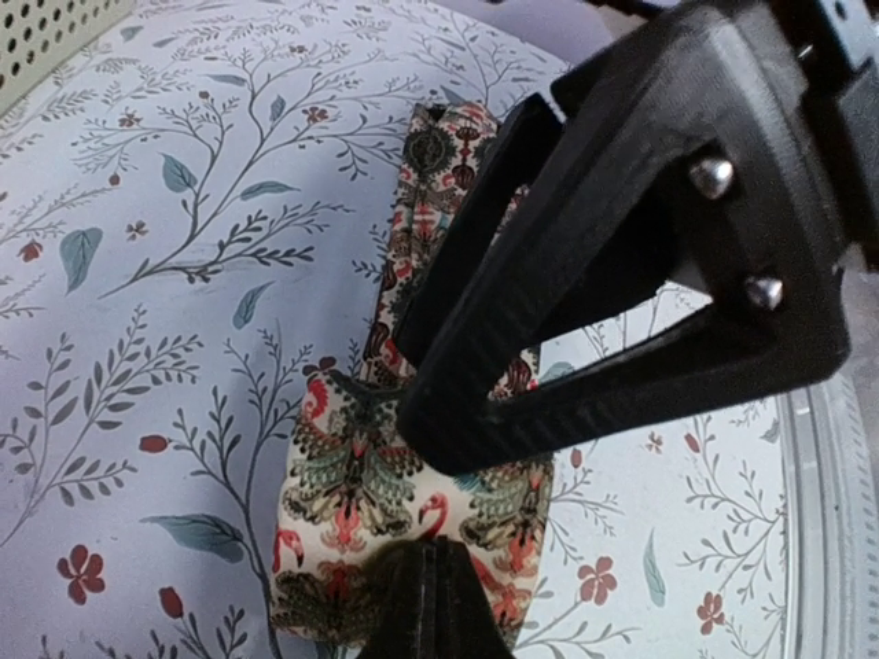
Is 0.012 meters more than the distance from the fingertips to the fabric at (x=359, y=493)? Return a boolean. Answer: false
